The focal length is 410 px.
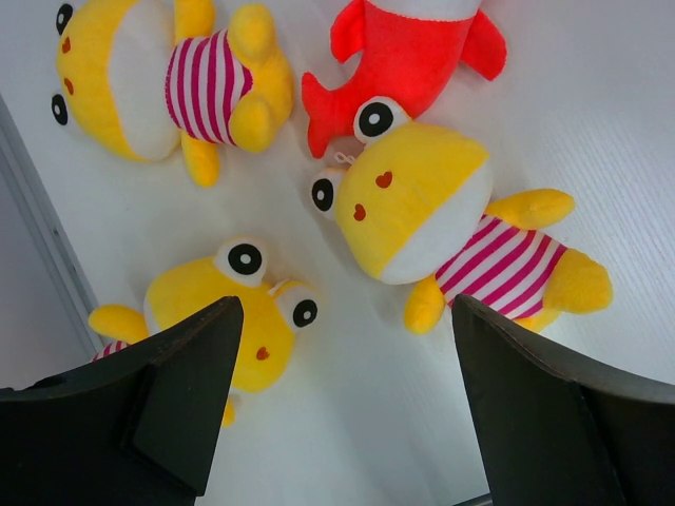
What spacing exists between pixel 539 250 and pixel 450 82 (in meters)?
0.15

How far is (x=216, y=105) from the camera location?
0.963ft

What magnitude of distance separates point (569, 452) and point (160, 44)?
33.6cm

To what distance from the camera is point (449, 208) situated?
25.3 centimetres

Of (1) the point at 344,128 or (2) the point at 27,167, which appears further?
(2) the point at 27,167

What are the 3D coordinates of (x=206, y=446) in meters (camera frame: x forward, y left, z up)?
(0.114, 0.038, -0.054)

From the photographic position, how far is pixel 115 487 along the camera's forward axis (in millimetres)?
73

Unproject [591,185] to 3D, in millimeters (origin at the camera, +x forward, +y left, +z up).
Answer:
(309, -188, 52)

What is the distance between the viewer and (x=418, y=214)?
255 millimetres

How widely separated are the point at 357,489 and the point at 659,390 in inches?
13.69

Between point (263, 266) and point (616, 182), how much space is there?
27.3 cm

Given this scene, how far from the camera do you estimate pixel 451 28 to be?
26.3cm

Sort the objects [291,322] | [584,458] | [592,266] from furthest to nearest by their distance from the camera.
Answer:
[291,322] → [592,266] → [584,458]

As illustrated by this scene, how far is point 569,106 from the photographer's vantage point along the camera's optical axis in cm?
30.9

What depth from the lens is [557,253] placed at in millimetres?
260

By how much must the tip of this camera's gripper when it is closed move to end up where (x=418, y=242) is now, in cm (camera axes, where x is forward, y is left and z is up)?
(11.3, -4.7, 2.6)

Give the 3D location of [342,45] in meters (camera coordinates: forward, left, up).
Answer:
(0.293, 0.001, 0.149)

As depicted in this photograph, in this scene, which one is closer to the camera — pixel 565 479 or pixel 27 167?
pixel 565 479

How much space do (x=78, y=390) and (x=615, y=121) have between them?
0.36 metres

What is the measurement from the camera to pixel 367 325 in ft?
1.14

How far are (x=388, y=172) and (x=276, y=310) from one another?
0.14m

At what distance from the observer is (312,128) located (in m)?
0.31

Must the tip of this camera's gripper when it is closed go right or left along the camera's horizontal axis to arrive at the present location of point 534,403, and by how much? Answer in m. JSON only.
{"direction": "right", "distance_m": 0.038}

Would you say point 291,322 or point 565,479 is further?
point 291,322

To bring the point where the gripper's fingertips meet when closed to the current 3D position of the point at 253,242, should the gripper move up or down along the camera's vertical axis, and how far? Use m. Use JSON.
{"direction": "up", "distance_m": 0.027}

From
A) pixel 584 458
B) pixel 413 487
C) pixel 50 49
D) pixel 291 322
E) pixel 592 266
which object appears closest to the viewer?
pixel 584 458

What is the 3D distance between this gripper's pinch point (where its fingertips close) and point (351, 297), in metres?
0.20
